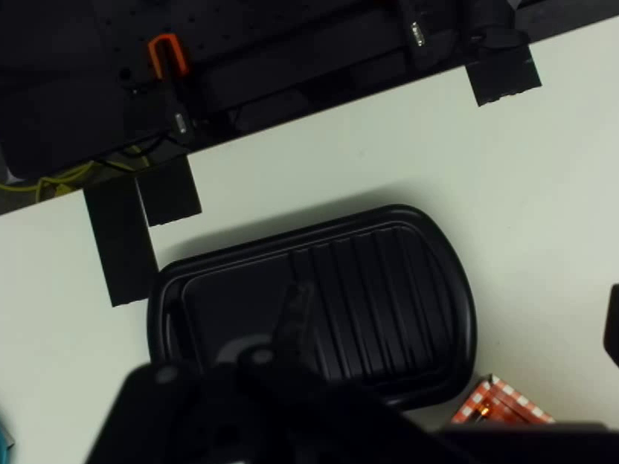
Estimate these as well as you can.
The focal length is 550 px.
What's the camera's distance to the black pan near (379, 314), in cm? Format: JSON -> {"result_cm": 44.3}
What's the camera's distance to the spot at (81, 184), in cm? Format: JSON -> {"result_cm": 153.1}
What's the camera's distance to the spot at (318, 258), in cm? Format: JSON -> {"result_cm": 45.4}
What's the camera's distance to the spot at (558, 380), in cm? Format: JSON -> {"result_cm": 42.0}
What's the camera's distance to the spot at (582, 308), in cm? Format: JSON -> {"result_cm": 41.6}
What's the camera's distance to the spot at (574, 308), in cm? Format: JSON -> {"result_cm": 41.7}
